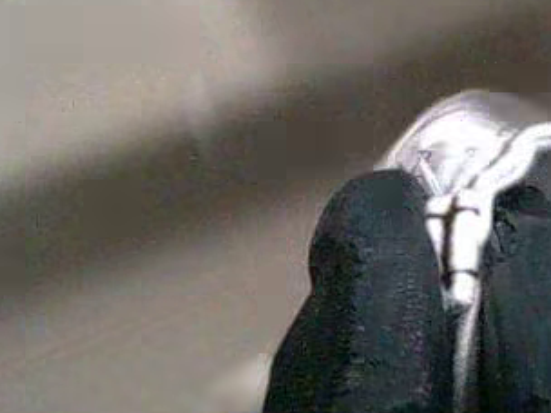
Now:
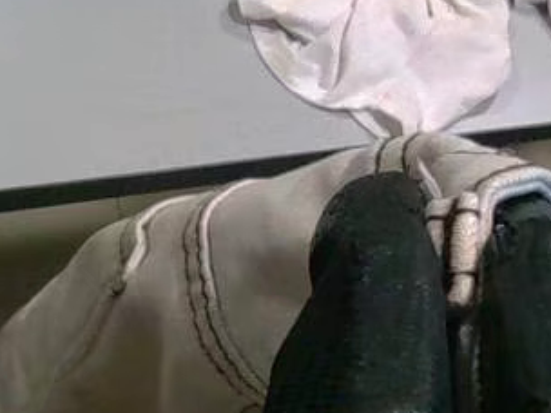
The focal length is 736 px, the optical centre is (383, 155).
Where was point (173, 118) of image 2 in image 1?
out of view
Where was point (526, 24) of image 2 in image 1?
out of view
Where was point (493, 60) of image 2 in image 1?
out of view
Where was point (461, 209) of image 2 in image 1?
on the gripper
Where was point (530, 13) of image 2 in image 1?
out of view
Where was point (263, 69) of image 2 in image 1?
out of view
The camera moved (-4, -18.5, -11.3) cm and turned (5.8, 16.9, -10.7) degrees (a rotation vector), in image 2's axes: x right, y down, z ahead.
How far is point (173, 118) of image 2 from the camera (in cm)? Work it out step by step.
In image 1: out of view, so can't triangulate
Estimated depth ~ 41.4 cm
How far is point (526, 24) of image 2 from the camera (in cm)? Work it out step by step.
In image 1: out of view, so can't triangulate
Estimated depth ~ 58.5 cm
